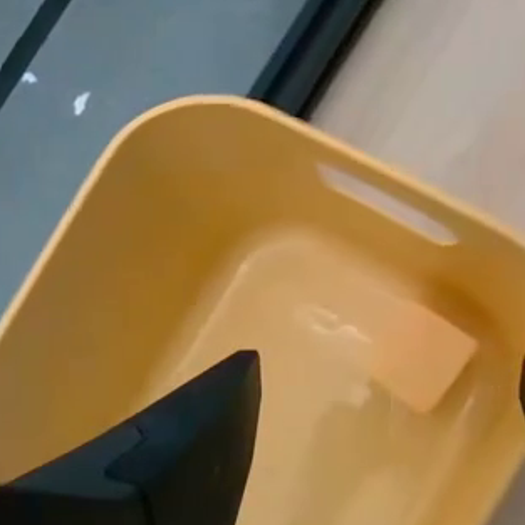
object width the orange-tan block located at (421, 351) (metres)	0.03
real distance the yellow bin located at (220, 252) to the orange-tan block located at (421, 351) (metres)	0.09
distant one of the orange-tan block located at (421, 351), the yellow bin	yellow bin
